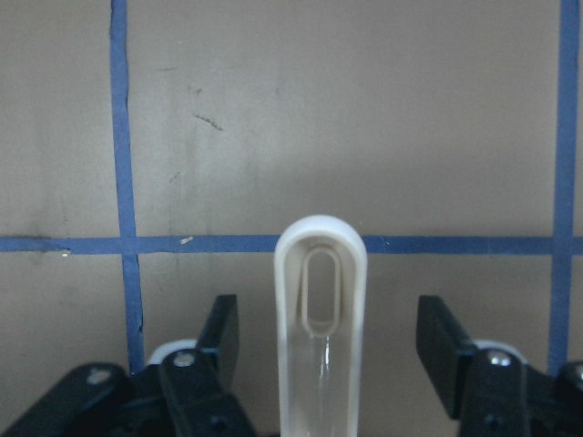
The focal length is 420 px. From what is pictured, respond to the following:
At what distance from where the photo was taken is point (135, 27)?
24.2cm

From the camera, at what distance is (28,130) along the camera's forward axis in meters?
0.25

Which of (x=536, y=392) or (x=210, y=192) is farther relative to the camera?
(x=210, y=192)

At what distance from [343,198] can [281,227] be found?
0.124 ft

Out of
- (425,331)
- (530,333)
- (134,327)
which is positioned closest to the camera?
(425,331)

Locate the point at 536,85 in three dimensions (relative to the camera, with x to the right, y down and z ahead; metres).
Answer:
(0.124, -0.068, 0.217)

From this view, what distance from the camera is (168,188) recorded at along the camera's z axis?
241mm

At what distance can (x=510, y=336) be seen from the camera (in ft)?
0.73

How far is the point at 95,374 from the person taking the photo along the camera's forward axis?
102 mm

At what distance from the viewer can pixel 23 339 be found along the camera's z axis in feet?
0.83

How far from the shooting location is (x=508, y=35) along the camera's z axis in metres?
0.22

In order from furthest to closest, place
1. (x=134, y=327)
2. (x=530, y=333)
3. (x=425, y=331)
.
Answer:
(x=134, y=327), (x=530, y=333), (x=425, y=331)

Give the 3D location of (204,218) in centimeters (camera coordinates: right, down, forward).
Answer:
(-5.2, 0.0, 23.9)

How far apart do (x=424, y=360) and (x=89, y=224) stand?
201 millimetres

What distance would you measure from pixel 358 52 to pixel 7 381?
28.4 centimetres

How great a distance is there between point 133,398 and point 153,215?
0.15m

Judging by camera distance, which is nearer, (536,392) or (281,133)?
(536,392)

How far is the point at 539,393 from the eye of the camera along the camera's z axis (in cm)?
10.4

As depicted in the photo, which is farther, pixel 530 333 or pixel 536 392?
pixel 530 333

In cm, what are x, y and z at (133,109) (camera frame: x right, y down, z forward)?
(-9.3, -6.2, 24.3)

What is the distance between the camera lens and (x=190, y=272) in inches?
9.50

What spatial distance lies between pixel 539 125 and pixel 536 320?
0.10 metres

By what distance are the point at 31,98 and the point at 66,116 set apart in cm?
2.5
